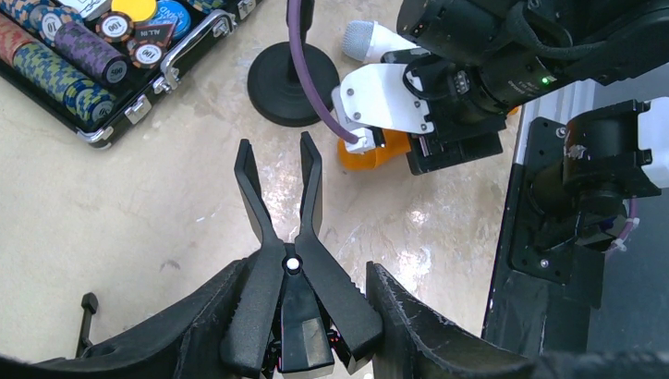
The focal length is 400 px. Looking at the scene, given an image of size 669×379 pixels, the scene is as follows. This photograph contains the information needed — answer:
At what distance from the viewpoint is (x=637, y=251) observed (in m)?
0.47

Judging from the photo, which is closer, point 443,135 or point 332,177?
point 443,135

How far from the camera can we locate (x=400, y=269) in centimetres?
43.2

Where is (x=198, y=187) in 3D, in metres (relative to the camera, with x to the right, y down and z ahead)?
(-0.148, -0.002, 0.430)

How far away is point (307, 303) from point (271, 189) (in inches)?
13.25

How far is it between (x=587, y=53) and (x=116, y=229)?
0.42m

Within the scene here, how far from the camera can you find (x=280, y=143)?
1.504ft

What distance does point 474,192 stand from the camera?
1.550ft

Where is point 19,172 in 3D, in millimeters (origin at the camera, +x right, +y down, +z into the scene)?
(-331, -18, 409)

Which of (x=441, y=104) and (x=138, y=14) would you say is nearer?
(x=441, y=104)

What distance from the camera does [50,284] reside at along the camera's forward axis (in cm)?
37.9

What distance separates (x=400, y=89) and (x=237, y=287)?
0.25 m

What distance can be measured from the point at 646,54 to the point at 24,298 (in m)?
0.52

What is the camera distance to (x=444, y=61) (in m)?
0.31

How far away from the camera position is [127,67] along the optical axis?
441mm

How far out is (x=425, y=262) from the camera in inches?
17.23

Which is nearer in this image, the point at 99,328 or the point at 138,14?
the point at 99,328

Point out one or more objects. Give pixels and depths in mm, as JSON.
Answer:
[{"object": "black clip", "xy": [298, 317], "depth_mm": 109}]
